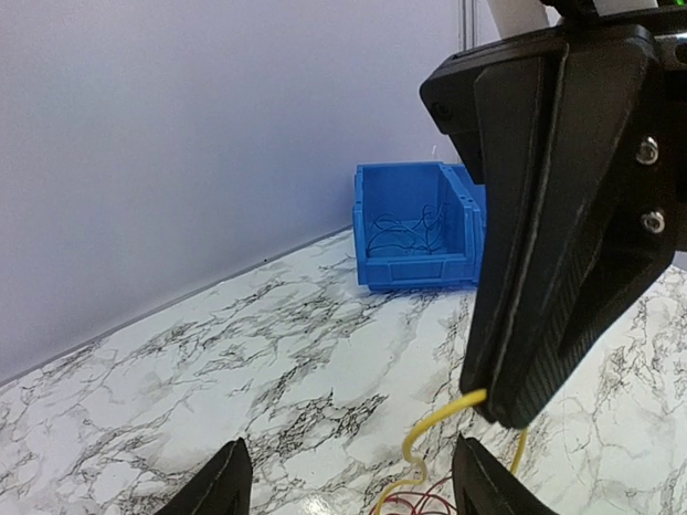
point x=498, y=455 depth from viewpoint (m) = 0.281
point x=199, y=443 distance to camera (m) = 0.316
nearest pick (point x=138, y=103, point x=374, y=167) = point x=138, y=103
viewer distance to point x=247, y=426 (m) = 0.334
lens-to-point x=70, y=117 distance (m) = 0.360
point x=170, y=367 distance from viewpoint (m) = 0.407
